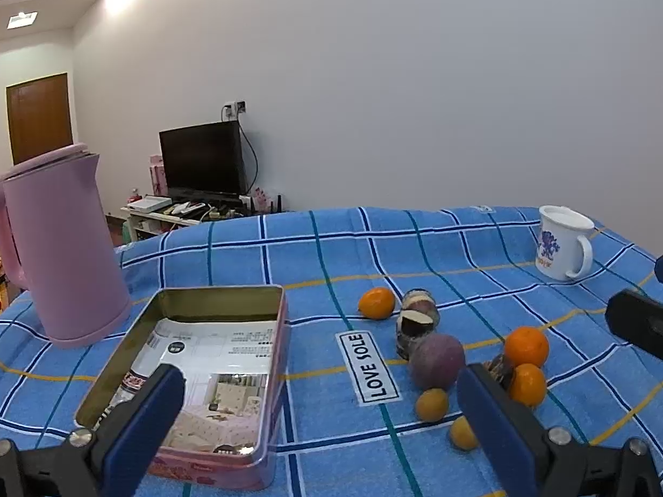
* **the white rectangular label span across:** 34 mm
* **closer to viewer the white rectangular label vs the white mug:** the white rectangular label
